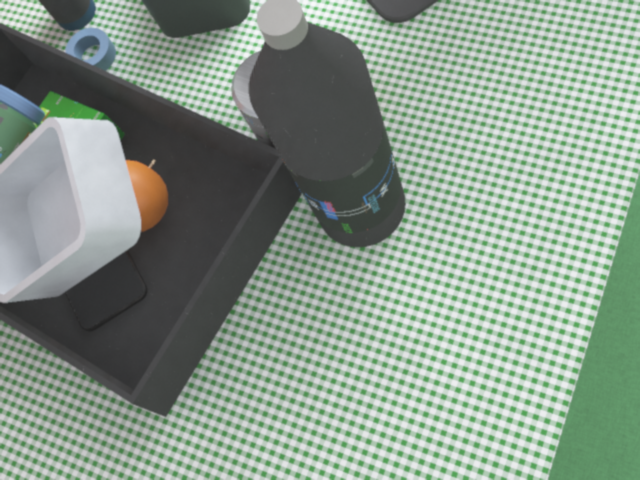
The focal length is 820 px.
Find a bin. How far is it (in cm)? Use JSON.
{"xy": [53, 211], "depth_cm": 77.5}
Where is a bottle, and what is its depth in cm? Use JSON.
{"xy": [326, 125], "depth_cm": 57.0}
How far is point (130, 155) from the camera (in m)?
0.876
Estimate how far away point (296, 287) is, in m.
0.786
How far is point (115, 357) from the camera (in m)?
0.797
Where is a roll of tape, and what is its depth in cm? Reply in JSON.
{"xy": [90, 40], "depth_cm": 93.4}
